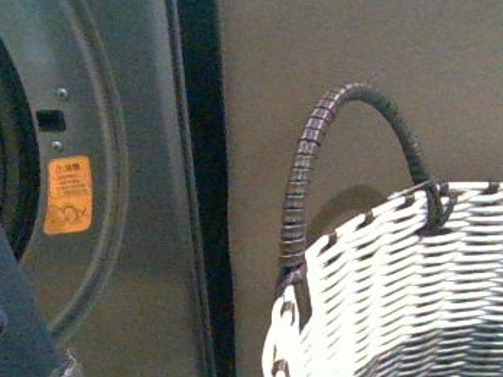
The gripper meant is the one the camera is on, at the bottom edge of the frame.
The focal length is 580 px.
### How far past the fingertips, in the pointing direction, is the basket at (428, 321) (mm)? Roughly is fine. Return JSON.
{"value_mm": 256}

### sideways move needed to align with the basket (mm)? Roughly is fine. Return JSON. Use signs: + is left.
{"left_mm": -113}

